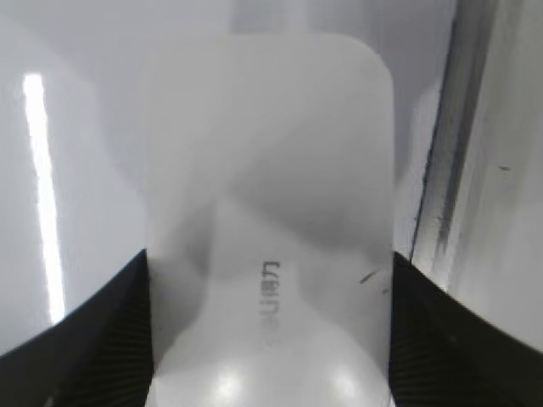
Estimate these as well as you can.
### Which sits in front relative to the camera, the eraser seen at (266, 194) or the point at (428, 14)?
eraser seen at (266, 194)

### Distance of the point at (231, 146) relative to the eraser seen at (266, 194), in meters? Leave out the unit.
0.015

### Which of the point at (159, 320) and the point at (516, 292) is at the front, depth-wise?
point at (159, 320)

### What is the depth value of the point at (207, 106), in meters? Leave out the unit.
0.099

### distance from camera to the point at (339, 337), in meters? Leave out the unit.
0.107

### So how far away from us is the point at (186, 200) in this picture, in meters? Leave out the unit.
0.101

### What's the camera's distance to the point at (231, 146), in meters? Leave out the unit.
0.100

